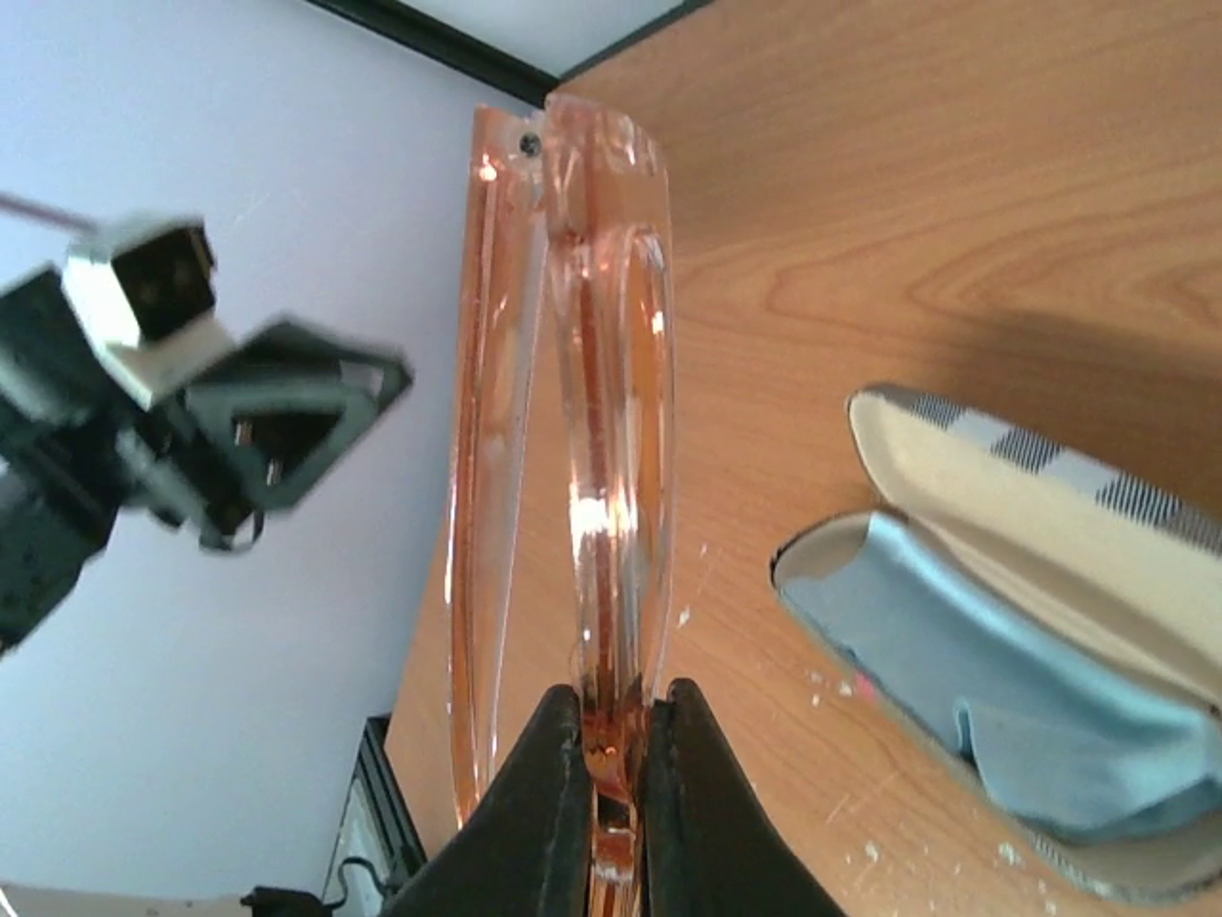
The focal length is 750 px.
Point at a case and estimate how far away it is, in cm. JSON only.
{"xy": [1024, 602], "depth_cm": 23.6}
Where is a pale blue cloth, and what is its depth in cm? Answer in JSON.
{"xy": [1096, 759], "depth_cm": 19.7}
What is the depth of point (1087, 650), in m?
0.22
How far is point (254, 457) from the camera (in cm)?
31.5
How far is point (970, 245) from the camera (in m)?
0.29
